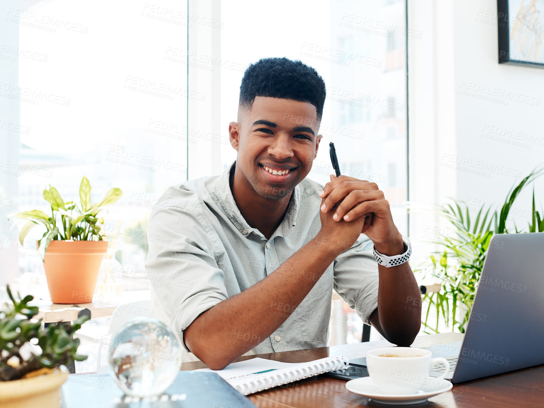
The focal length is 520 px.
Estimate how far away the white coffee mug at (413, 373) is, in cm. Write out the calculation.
Opposite edges: (368, 370), (449, 370)
Real size ≈ 11.5 cm
Apparent size = 449 − 368 = 81 px
Distance from the camera = focal length × real size ÷ apparent size = 520 × 11.5 ÷ 81 = 73.8 cm
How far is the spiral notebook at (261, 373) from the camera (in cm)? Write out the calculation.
Opposite edges: (194, 370), (348, 361)
Real size ≈ 25.5 cm
Apparent size = √((348 − 194)² + (370 − 361)²) = 154 px
Distance from the camera = focal length × real size ÷ apparent size = 520 × 25.5 ÷ 154 = 86.1 cm
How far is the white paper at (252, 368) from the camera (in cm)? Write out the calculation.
Opposite edges: (194, 370), (296, 364)
Real size ≈ 18.5 cm
Apparent size = √((296 − 194)² + (370 − 364)²) = 102 px
Distance from the camera = focal length × real size ÷ apparent size = 520 × 18.5 ÷ 102 = 94.3 cm
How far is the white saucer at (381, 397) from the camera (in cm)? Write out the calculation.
Opposite edges: (345, 384), (451, 388)
Real size ≈ 15.1 cm
Apparent size = √((451 − 345)² + (388 − 384)²) = 106 px
Distance from the camera = focal length × real size ÷ apparent size = 520 × 15.1 ÷ 106 = 74.1 cm
